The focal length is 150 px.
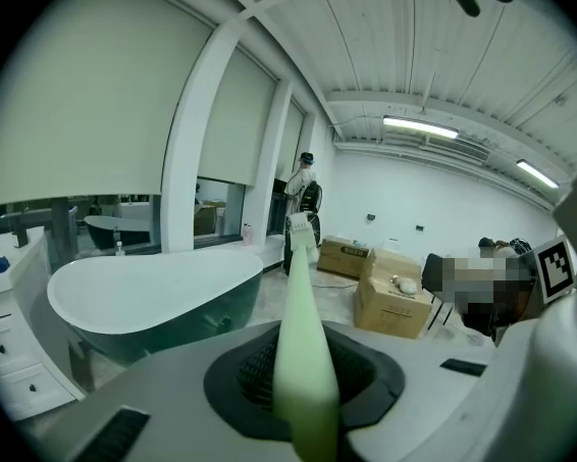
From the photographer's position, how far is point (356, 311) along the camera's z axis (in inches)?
56.11

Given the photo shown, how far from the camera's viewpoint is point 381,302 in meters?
1.054

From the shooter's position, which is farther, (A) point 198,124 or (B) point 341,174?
(B) point 341,174

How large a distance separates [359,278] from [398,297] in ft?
4.204

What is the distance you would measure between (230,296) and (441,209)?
422.7 cm

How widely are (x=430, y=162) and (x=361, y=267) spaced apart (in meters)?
2.957

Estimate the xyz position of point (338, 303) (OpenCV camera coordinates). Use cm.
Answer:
(58.1, 84.7, 162.1)

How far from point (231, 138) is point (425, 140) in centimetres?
341.3

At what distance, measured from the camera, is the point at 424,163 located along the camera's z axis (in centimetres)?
256.6

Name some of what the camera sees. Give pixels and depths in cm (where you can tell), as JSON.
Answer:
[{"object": "handle", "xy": [301, 325]}, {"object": "white-and-green tub", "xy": [150, 285]}, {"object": "person", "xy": [304, 199], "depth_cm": 189.0}]

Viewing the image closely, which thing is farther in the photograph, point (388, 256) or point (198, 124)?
point (388, 256)

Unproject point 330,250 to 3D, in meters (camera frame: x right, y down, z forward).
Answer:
(0.661, 0.303, 2.335)

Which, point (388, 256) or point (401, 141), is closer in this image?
point (388, 256)

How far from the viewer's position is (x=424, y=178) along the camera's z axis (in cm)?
265.1

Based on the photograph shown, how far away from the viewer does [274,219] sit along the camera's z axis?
2684 mm

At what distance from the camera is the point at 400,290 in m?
1.122

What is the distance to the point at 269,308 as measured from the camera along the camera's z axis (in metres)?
1.390

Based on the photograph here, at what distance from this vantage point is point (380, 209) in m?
3.158
